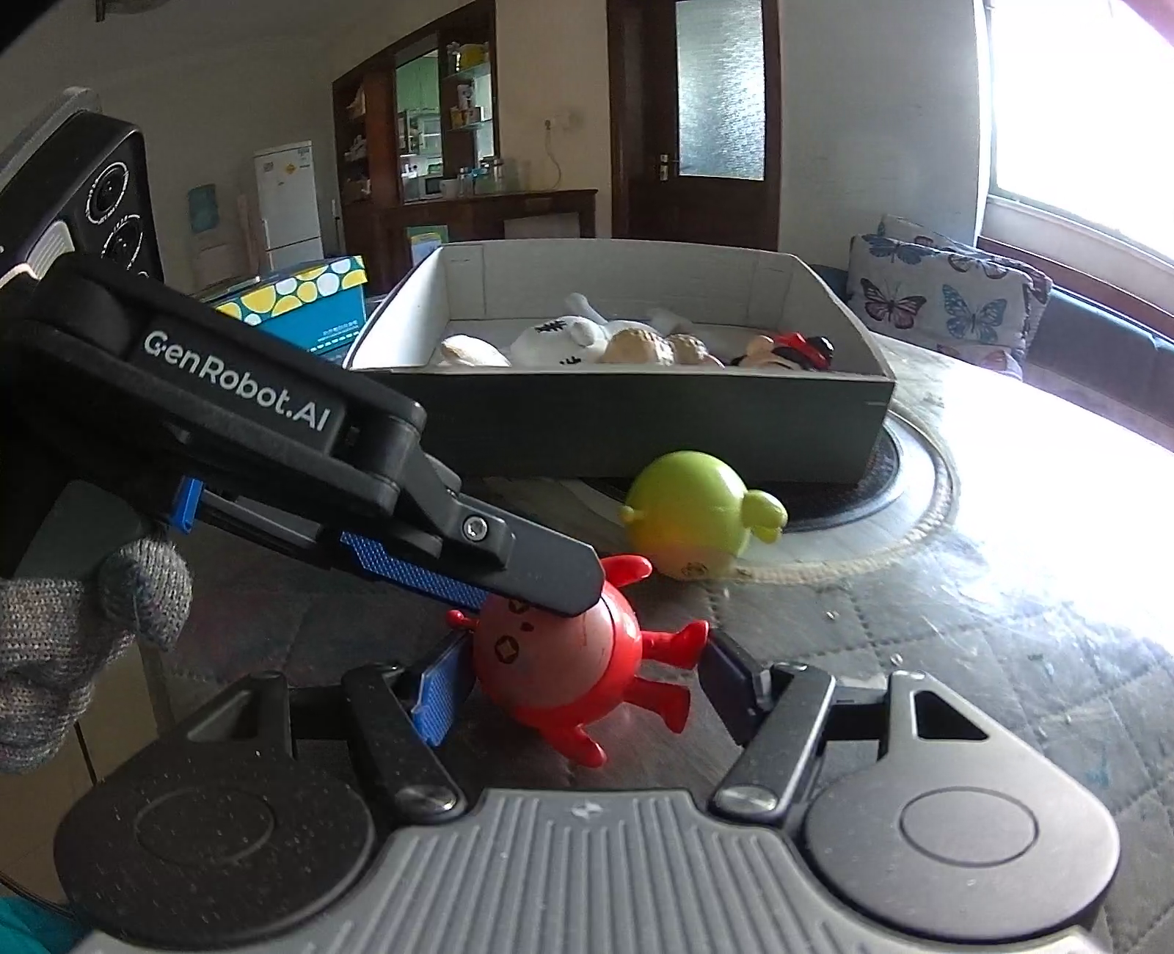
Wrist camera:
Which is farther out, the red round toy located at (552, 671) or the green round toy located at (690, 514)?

the green round toy

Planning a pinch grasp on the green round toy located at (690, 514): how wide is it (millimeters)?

around 48 millimeters

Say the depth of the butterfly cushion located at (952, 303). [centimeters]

around 123 centimeters

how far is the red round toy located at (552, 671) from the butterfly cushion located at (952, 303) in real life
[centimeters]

around 164 centimeters

